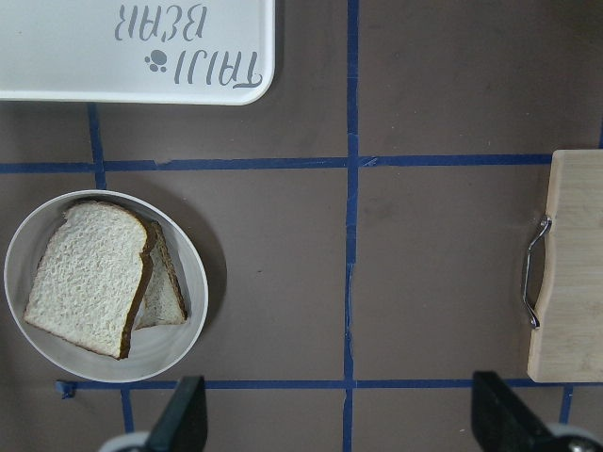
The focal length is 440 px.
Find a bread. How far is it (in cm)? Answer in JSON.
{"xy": [95, 268], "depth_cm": 40.7}
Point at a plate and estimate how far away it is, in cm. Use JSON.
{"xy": [160, 346], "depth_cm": 45.4}
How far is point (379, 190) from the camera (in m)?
0.424
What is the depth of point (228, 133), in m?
0.414
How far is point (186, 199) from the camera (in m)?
0.430
